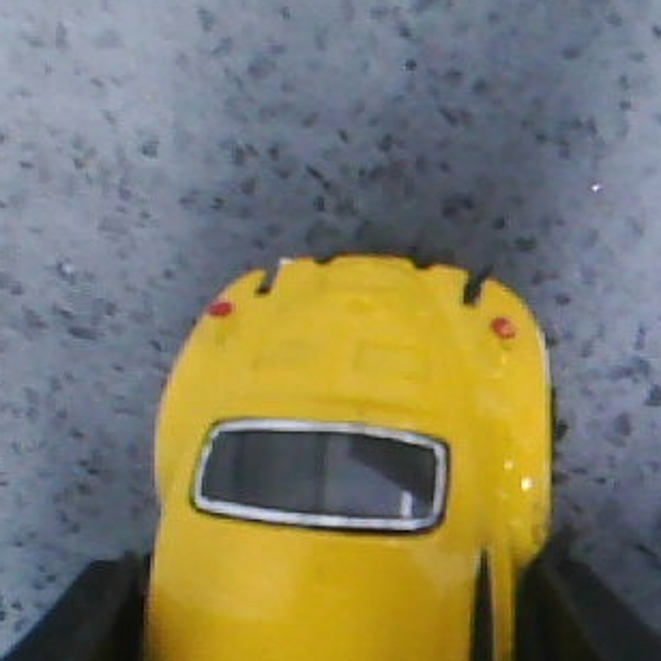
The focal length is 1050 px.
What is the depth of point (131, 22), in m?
0.14
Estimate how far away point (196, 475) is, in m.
0.11
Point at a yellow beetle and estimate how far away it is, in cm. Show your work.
Location: (353, 445)
Edge pixels: (150, 597), (512, 614)
Size in the image = sqrt((512 - 150)^2 + (614 - 597)^2) = 362 px
Actual size ≈ 3.8 cm
Depth = focal length * actual size / size in the image = 1050 * 3.8 / 362 = 11.0 cm
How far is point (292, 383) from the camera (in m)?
0.11
